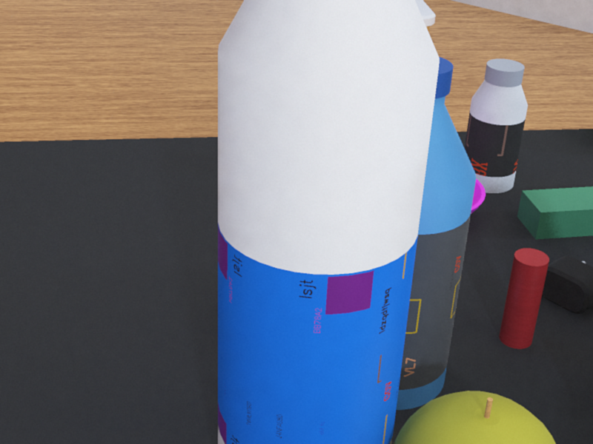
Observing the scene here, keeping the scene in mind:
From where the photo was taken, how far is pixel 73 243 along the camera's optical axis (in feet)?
2.21

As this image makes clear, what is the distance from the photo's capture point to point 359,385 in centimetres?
40.1

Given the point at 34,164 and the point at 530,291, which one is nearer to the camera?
the point at 530,291

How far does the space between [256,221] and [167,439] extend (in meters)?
0.19

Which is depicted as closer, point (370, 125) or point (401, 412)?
point (370, 125)

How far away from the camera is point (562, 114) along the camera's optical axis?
292.6cm

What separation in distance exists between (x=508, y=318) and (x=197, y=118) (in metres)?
2.27

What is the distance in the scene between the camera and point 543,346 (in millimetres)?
588

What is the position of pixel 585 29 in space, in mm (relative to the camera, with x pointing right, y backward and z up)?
(1160, -3691, 773)

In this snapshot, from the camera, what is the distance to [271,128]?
0.34m

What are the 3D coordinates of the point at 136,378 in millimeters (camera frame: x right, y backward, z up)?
(-95, -544, -93)

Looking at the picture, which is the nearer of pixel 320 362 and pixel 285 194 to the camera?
pixel 285 194

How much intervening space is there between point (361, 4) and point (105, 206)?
43.7 centimetres

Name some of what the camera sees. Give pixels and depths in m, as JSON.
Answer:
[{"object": "bottle", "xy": [497, 125], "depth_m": 0.741}]

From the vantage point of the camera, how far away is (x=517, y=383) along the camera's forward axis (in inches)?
21.85

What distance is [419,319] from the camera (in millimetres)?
499

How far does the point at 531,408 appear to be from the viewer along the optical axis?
21.11 inches

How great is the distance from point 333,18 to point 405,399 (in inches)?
10.60
